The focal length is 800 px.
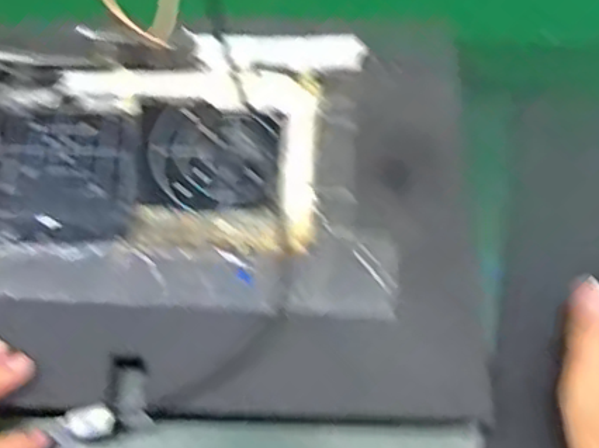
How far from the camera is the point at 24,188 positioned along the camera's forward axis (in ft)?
1.530

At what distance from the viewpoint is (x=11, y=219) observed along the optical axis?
0.457 meters

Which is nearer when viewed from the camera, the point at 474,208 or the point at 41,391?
the point at 41,391

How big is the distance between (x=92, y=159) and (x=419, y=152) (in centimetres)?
19.9

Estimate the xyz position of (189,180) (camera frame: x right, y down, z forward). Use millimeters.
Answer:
(-66, -26, 471)

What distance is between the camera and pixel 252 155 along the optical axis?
1.576ft

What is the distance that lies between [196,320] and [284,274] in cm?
5.7

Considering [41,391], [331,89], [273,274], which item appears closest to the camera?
[41,391]

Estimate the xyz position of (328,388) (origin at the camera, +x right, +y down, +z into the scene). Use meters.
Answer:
(0.015, 0.088, 0.433)

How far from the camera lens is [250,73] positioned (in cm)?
50.1

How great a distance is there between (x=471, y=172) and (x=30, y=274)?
0.265 m

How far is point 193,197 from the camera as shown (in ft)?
1.533

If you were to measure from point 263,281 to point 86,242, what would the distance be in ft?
0.346

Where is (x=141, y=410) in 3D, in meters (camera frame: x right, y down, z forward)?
(-0.085, 0.101, 0.423)

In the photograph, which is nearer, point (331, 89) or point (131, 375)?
point (131, 375)

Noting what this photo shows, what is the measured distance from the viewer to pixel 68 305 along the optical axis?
0.433 metres

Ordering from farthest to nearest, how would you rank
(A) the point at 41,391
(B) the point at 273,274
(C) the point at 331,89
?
(C) the point at 331,89 → (B) the point at 273,274 → (A) the point at 41,391

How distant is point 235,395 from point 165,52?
22.5 centimetres

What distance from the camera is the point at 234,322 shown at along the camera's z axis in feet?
1.446

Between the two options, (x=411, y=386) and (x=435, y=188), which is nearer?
(x=411, y=386)

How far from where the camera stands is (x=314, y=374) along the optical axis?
1.423 feet

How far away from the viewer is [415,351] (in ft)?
1.435

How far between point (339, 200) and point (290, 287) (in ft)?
0.204
